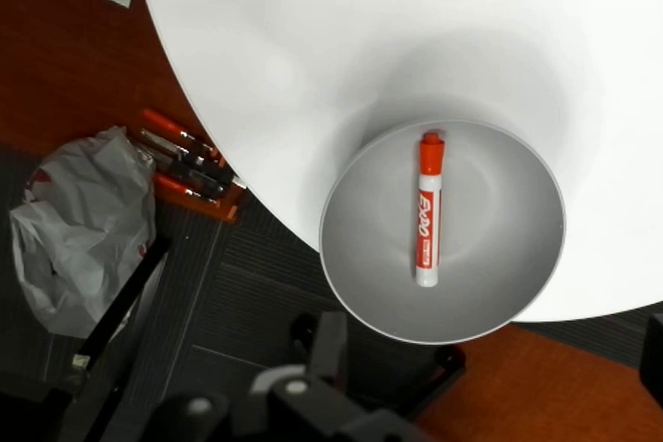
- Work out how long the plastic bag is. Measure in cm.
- Roughly 34.2 cm.
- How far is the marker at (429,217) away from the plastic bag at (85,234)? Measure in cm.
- Roughly 74.7 cm.
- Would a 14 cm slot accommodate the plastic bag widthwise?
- No.
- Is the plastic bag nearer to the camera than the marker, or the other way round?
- The marker.
